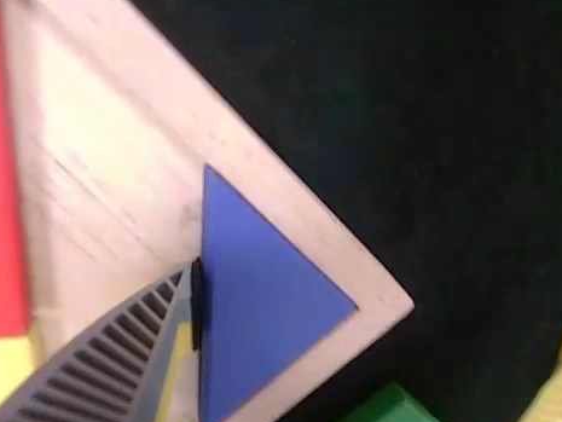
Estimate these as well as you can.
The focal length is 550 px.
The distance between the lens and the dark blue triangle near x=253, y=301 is 121 mm.
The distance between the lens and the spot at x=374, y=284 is 126 mm.
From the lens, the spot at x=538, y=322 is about 158 mm away.
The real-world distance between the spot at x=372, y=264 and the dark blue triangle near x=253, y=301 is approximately 27 mm.
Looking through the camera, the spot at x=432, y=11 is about 113 mm away.
